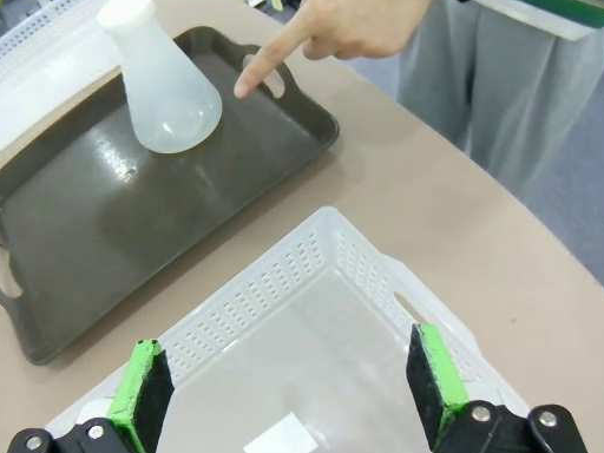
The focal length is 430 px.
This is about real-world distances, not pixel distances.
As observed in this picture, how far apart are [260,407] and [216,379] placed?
46 millimetres

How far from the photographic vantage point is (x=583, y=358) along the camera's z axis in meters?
0.31

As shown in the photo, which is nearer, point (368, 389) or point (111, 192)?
point (368, 389)

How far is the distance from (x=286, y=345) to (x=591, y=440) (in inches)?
11.41

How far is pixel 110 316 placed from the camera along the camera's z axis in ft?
1.25

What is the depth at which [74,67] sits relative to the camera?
19.35 inches

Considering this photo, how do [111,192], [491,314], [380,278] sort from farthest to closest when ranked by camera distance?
[111,192]
[491,314]
[380,278]

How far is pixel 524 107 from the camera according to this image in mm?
598

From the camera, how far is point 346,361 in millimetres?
340

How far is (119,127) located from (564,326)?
1.753 ft

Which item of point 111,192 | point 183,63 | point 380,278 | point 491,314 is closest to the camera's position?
point 380,278

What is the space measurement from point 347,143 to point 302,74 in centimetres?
11.9

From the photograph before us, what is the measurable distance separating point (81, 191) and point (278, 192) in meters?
0.23

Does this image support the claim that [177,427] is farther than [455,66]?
No

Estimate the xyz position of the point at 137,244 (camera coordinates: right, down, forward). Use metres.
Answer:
(-0.167, 0.018, 0.413)

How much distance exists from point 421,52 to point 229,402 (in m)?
0.62

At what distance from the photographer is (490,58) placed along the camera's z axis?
57.0 centimetres

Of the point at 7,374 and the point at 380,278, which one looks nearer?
the point at 380,278

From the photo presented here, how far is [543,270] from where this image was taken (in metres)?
0.35

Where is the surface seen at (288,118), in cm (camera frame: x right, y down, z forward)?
(-1.4, -11.9, 46.3)

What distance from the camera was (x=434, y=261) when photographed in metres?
0.37

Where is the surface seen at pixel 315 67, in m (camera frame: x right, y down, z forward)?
(0.018, -0.194, 0.499)

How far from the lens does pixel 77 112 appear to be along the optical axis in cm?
48.3
